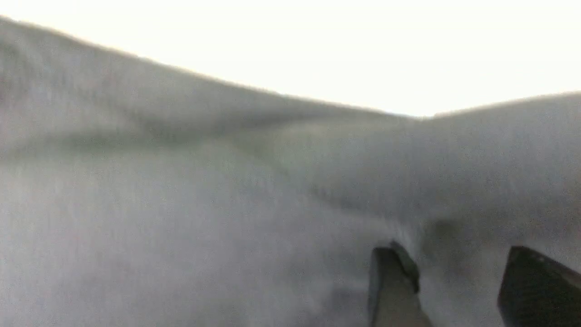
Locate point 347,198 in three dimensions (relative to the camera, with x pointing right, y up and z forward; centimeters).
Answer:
(1.7, -1.0, 14.6)

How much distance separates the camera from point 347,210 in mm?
146

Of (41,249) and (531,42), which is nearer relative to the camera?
(531,42)

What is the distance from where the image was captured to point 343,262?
14.6cm

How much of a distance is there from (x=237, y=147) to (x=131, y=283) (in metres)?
0.066

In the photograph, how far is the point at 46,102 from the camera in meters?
0.160

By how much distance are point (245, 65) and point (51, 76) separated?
0.078 m

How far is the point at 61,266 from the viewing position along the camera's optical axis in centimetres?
15.8

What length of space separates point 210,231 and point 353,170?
0.056 m

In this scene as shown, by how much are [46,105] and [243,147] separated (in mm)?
80

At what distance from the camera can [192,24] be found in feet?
0.489

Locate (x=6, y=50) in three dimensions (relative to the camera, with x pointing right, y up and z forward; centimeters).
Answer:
(-11.4, 4.7, 16.0)

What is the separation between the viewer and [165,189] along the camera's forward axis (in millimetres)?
152

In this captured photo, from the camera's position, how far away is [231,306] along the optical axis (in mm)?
154

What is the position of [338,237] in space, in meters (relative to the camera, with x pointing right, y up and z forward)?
(0.014, -0.024, 0.146)

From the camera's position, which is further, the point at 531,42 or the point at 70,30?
the point at 70,30

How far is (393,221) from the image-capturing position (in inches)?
5.68

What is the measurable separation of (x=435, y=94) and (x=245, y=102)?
0.066 metres

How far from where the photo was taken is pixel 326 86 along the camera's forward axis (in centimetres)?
14.3

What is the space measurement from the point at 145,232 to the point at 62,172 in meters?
0.040
